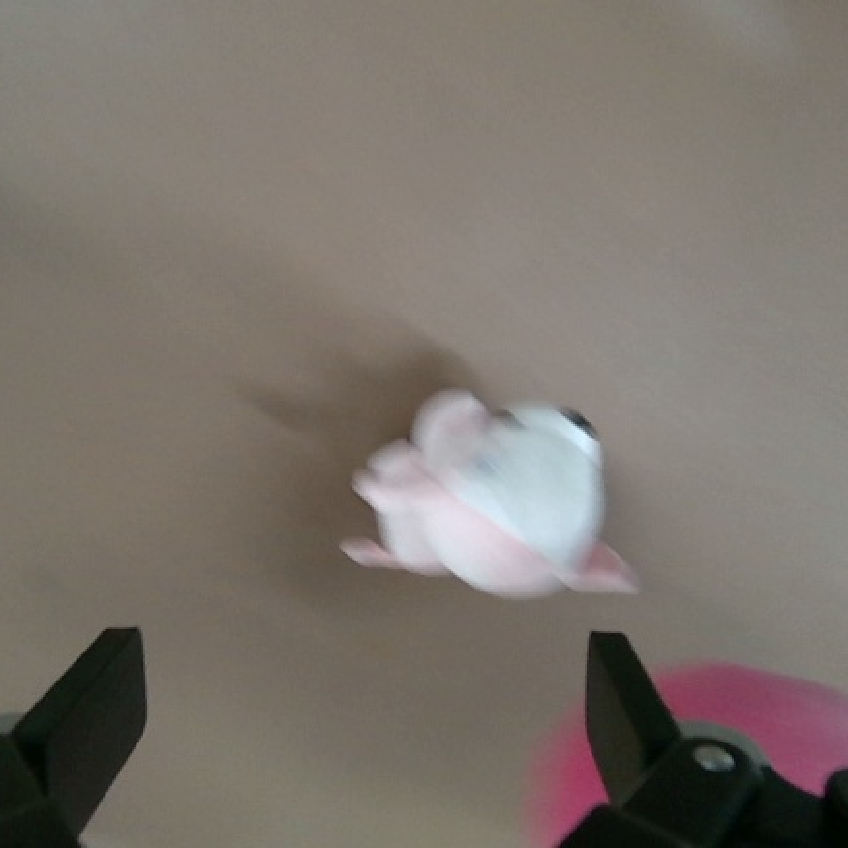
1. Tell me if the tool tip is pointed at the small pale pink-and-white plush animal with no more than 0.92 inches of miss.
no
